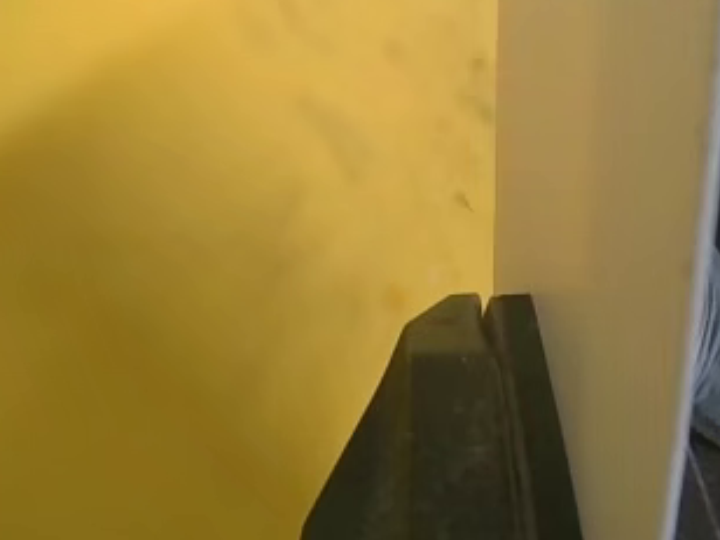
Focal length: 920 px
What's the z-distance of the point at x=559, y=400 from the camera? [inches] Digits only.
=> 2.6
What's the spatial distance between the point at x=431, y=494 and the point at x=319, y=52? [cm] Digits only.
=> 13.4
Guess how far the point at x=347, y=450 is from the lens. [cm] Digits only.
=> 6.9
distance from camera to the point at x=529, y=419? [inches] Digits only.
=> 2.6
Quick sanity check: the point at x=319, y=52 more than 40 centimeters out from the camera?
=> No.
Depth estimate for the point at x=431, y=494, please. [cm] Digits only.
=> 6.2
